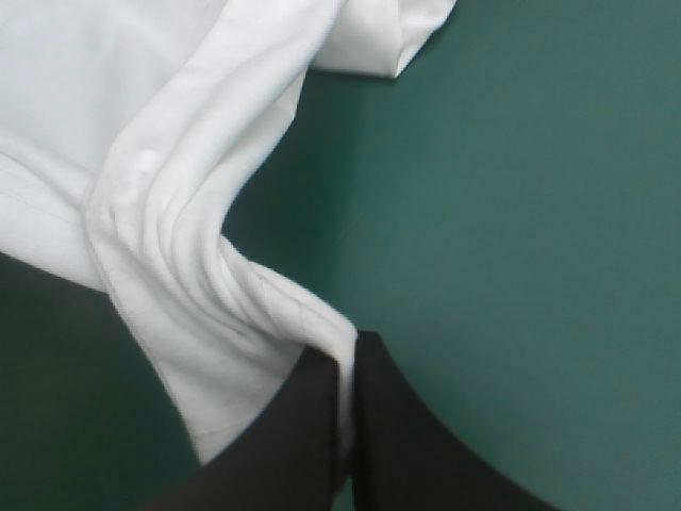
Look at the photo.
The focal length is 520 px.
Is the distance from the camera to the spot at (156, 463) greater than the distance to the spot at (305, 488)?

yes

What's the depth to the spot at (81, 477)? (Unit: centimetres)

24.5

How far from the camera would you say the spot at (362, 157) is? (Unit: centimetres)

27.9

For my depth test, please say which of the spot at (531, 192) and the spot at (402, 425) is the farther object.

spot at (531, 192)

